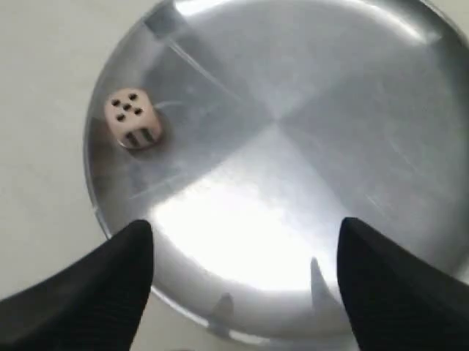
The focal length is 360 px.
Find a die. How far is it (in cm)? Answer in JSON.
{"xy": [133, 118], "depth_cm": 23.2}
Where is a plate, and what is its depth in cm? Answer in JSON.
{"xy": [293, 110], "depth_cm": 24.7}
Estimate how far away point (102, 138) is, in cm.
25.8
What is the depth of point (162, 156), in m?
0.246
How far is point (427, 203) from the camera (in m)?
0.208
